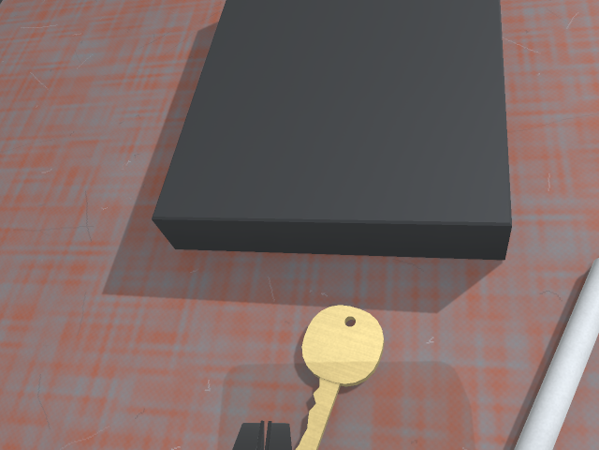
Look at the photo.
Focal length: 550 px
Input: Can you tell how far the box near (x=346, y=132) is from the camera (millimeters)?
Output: around 216 mm
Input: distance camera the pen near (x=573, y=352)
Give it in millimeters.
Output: around 170 mm
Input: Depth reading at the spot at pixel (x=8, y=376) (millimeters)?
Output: around 219 mm
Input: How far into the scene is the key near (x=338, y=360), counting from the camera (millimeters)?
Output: around 191 mm
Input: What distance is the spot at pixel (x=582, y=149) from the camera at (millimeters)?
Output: around 219 mm
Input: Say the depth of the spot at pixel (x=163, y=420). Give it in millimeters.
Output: around 196 mm
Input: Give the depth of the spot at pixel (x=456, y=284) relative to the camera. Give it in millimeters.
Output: around 200 mm
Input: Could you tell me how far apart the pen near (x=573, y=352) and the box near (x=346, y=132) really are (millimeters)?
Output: around 110 mm
